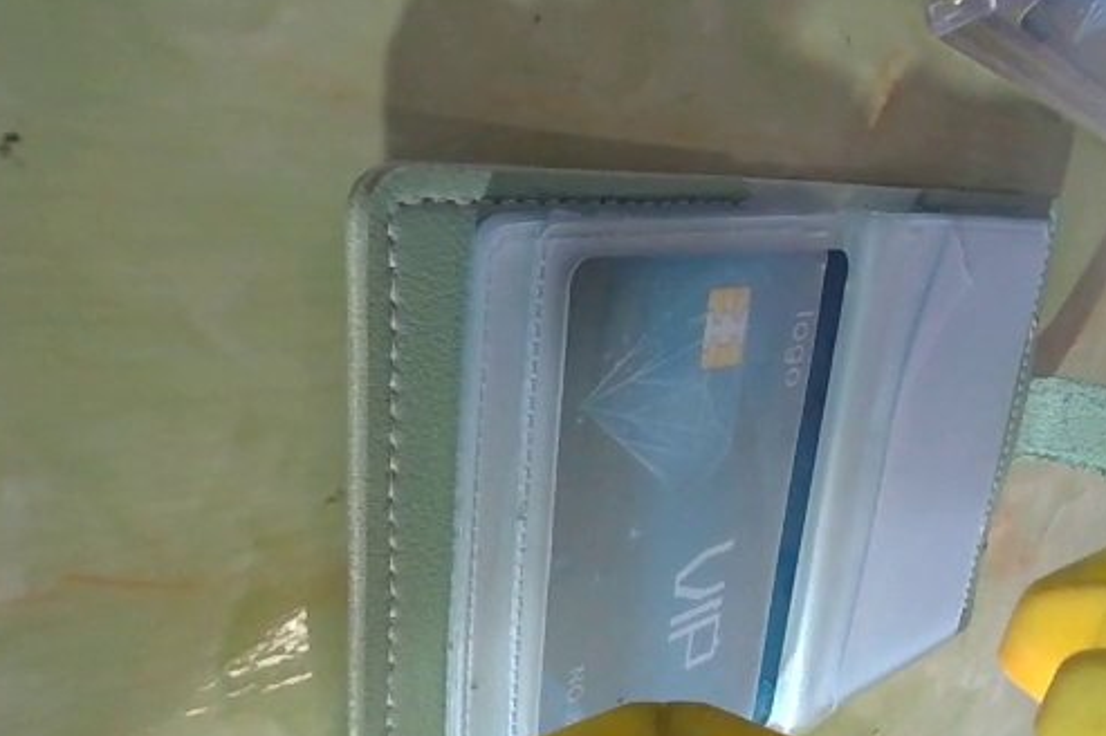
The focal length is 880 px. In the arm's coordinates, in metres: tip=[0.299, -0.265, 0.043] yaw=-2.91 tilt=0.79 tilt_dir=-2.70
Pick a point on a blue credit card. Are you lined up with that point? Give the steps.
Blue credit card: pixel (701, 353)
Going straight down, the gripper lands at: (544, 614)
Gap right in the image ~ 0.025 m
Gap up in the image ~ 0.029 m
Image right, in the arm's axes = (cos(yaw), sin(yaw)) = (cos(-2.91), sin(-2.91)) = (-0.973, -0.230)
Image up, in the arm's axes = (-sin(yaw), cos(yaw)) = (0.230, -0.973)
Move = gap right * image right + gap up * image up = 0.025 * (-0.973, -0.230) + 0.029 * (0.230, -0.973) = (-0.018, -0.034) m
Target = tip + move = (0.299, -0.265) + (-0.018, -0.034) = (0.281, -0.299) m
Length of the move = sqrt((-0.018)**2 + (-0.034)**2) = 0.038 m
Lined up (within 0.02 m)? 0.038 >= 0.02, so no
